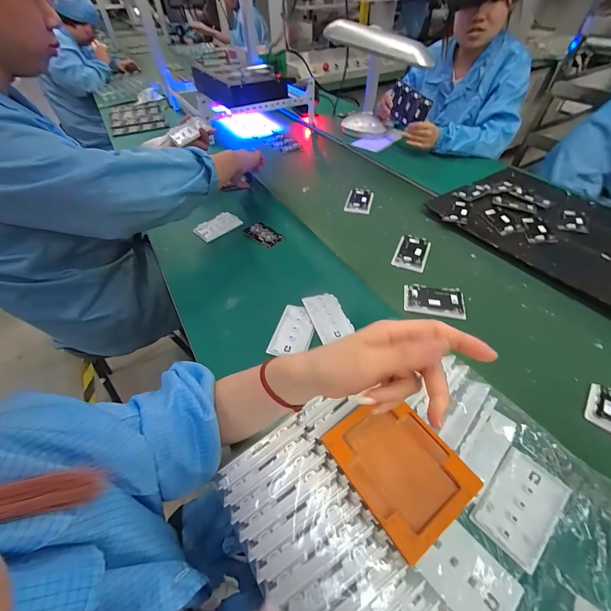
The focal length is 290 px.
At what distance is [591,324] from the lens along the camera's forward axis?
1.529 feet

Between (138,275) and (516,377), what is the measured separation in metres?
0.792

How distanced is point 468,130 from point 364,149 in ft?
0.997

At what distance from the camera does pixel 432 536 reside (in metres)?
0.264

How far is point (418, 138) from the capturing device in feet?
2.799

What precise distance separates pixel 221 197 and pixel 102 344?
1.536 ft

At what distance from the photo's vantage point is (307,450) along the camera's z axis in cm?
32.6

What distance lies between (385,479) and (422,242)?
489 mm

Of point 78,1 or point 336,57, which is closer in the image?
point 78,1

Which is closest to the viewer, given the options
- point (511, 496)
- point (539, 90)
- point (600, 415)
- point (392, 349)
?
point (392, 349)

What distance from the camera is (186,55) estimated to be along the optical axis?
152.3 centimetres

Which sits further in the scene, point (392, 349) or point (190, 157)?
point (190, 157)

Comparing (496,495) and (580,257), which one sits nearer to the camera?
(496,495)

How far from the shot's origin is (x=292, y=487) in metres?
0.305

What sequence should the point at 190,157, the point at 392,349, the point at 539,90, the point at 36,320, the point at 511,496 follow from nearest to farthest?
the point at 392,349
the point at 511,496
the point at 190,157
the point at 36,320
the point at 539,90

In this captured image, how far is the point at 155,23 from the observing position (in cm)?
157.7

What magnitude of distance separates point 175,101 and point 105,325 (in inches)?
34.25

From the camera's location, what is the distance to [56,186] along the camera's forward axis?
41.1 cm

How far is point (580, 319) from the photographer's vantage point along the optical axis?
0.475m

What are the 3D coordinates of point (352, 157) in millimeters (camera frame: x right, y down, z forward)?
(149, -465, 895)

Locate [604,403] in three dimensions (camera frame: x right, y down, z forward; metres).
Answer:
(0.402, 0.131, 0.385)

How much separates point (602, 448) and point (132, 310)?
857mm

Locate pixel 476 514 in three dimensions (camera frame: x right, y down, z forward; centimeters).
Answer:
(19.2, 23.5, 32.2)
